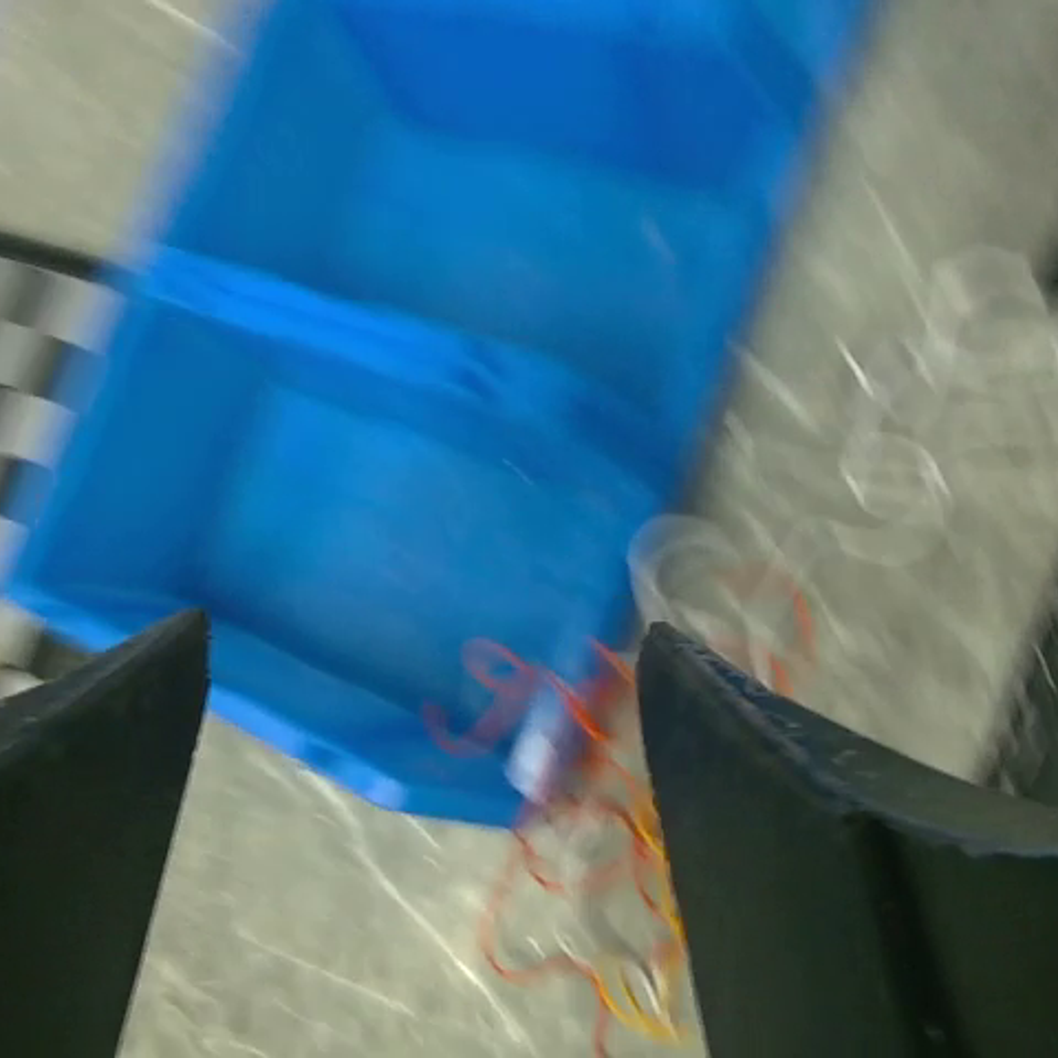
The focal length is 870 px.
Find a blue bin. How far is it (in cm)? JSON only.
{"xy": [446, 281], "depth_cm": 43.8}
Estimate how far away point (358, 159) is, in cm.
45.5
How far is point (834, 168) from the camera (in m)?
0.389
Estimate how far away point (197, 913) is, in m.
0.426
